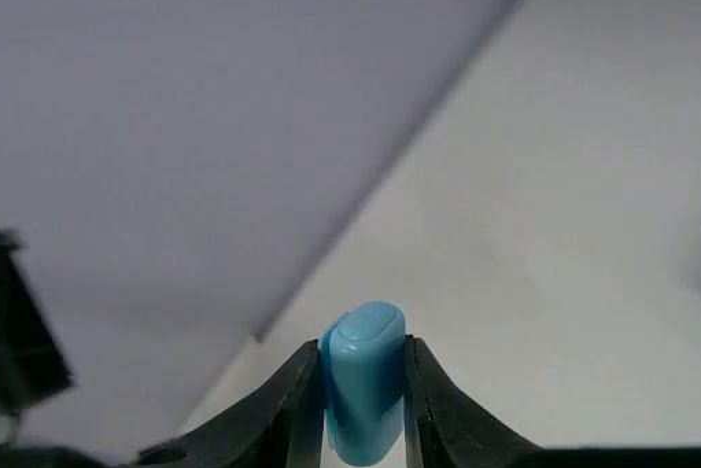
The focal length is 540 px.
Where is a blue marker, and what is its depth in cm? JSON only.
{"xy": [361, 346], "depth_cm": 12.9}
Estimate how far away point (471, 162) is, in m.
0.56
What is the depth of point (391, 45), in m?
0.67
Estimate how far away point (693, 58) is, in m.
0.42
